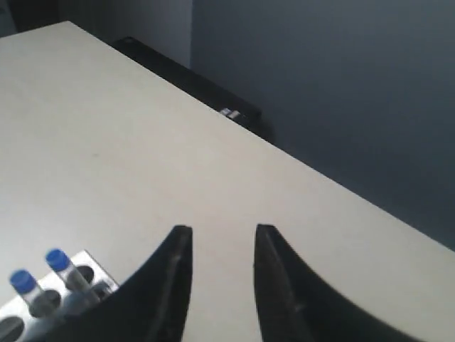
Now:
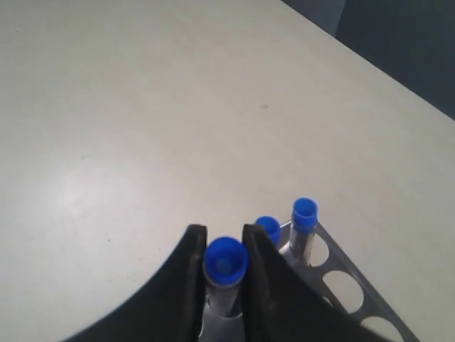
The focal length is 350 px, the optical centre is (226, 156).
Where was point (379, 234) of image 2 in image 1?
hidden
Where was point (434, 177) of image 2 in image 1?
[236, 186]
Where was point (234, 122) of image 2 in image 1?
[67, 177]
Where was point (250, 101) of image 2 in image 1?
[83, 153]
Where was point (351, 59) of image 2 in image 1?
[176, 96]
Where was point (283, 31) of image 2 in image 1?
[115, 79]
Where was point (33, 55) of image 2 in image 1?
out of view
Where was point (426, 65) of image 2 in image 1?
[259, 80]
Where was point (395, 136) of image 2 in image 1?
[208, 158]
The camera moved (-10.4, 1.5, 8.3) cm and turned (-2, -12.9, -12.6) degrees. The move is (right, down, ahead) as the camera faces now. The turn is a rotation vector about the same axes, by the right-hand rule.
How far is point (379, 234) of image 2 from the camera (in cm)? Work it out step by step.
Match in image 1: hidden, so can't triangulate
Estimated depth ~ 30.6 cm
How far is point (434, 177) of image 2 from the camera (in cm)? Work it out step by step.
Match in image 1: (236, 186)
Lens distortion: small
Without the rotation = (236, 186) rotated by (2, 12.9, 12.6) degrees = (310, 185)
Shift in x = 310 - 434 = -124 px
Pixels from centre = 310 - 226 = 84 px
Depth = (focal length * move right - pixels from centre * move ahead) / shift = (350 * (-10.4) - 84 * 8.3) / (-124) = (-3640 - 697.2) / (-124) = -4337.2 / (-124) = 35.0 cm
